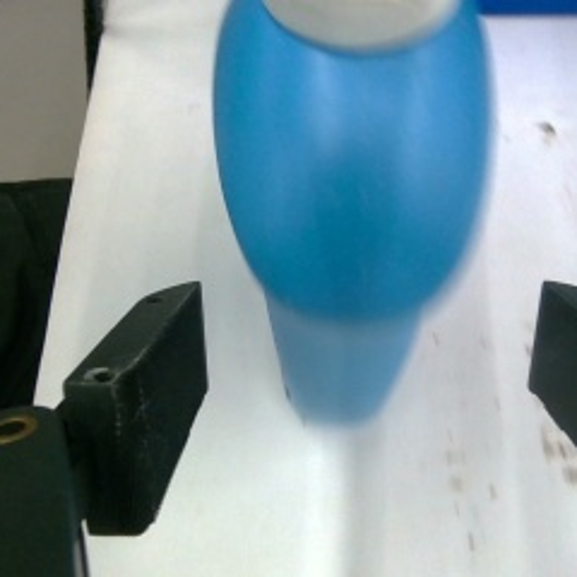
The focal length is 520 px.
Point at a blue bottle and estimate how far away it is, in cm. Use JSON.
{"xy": [352, 97], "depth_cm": 7.8}
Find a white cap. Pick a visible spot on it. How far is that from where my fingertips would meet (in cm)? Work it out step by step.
Where the fingertips would meet: at (362, 318), depth ≈ 11.2 cm
White cap: at (352, 25), depth ≈ 7.4 cm
Ahead = object depth − fingertip depth = 7.4 − 11.2 = -3.8 cm
Right of the fingertips ≈ -0.4 cm
Down from the fingertips ≈ -4.4 cm
Distance = √(ahead² + right² + down²) = √((-3.8)² + (-0.4)² + (-4.4)²) = 5.8 cm
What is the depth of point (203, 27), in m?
0.32
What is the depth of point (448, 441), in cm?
22.3
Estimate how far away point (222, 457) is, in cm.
22.1
